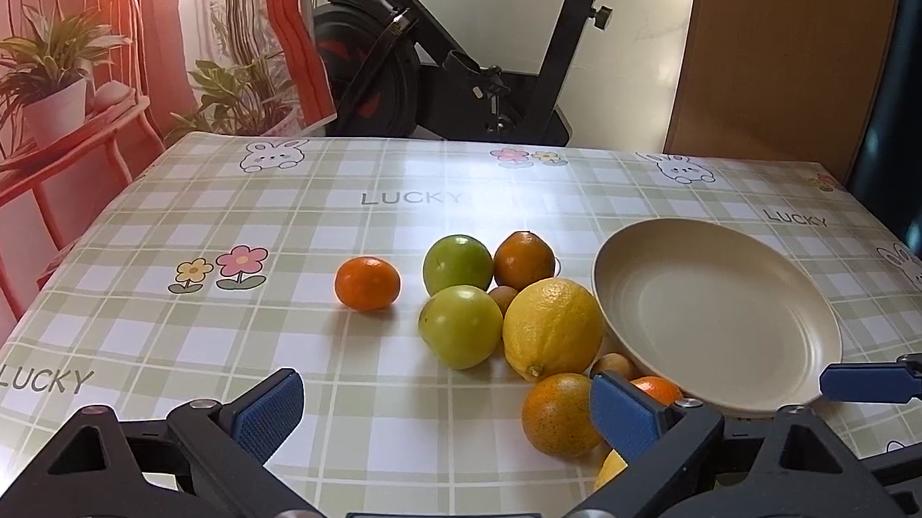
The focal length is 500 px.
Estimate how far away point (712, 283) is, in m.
0.346
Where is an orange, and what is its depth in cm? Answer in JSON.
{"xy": [367, 281], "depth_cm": 30.7}
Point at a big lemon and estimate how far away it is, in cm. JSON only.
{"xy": [552, 327], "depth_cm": 24.8}
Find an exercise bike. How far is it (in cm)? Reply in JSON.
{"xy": [371, 29], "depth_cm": 116.1}
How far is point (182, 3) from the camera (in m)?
0.807
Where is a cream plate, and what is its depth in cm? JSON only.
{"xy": [715, 312], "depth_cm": 31.9}
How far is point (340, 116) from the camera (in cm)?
134.0
